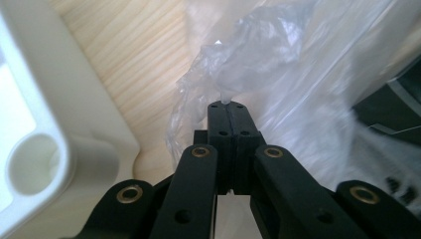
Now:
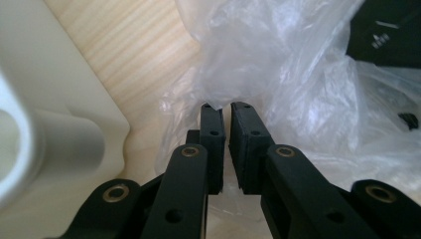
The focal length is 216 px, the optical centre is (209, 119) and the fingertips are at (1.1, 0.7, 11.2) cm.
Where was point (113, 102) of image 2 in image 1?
[126, 125]
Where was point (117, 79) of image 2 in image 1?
[131, 105]
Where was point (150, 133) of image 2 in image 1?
[157, 155]
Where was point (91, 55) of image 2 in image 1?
[110, 83]
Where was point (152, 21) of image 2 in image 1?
[164, 55]
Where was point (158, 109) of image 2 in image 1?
[166, 131]
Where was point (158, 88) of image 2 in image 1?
[166, 113]
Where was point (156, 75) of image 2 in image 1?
[165, 102]
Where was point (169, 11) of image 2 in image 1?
[179, 46]
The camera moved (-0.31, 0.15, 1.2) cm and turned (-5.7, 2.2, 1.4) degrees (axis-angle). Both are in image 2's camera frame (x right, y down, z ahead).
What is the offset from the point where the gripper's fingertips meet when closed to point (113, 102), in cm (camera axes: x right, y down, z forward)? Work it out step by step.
In image 1: (126, 125)
Lens distortion: small
With the camera's turn undone = (126, 125) rotated by (5.7, -2.2, -1.4) degrees = (116, 106)
Disparity in y = 106 - 102 = 4 px, too small to triangulate
Depth ~ 12.3 cm
Right of the camera = (x - centre x) * depth / focal length = (113 - 209) * 12.3 / 216 = -5.5 cm
Down from the camera = (y - centre y) * depth / focal length = (102 - 119) * 12.3 / 216 = -1.0 cm
Offset = (right, down, depth) - fingertips = (-5.5, -1.0, 12.3) - (1.1, 0.7, 11.2) = (-6.6, -1.7, 1.1) cm
Between the fingers? no
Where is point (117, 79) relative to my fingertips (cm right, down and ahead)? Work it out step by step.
In image 1: (131, 105)
Lens distortion: small
With the camera's turn undone = (131, 105) rotated by (5.7, -2.2, -1.4) degrees = (120, 85)
Disparity in y = 85 - 79 = 6 px, too small to triangulate
Depth ~ 12.9 cm
Right of the camera = (x - centre x) * depth / focal length = (117 - 209) * 12.9 / 216 = -5.5 cm
Down from the camera = (y - centre y) * depth / focal length = (79 - 119) * 12.9 / 216 = -2.4 cm
Offset = (right, down, depth) - fingertips = (-5.5, -2.4, 12.9) - (1.1, 0.7, 11.2) = (-6.6, -3.1, 1.7) cm
Between the fingers? no
